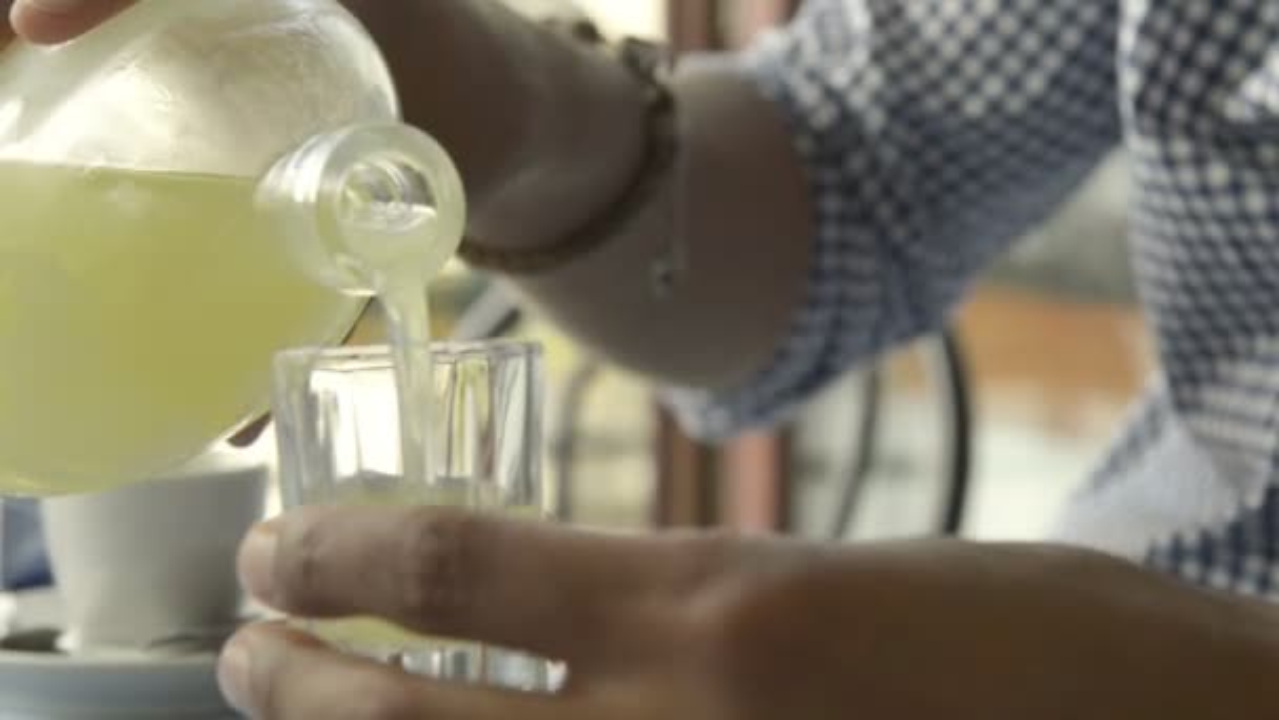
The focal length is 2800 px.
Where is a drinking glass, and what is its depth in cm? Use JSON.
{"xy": [455, 455], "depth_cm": 48.7}
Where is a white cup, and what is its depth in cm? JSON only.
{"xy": [154, 552], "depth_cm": 66.4}
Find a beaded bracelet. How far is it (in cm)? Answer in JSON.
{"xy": [636, 188], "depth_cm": 80.2}
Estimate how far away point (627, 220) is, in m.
0.80
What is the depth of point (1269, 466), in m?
0.74
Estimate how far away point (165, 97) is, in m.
0.53
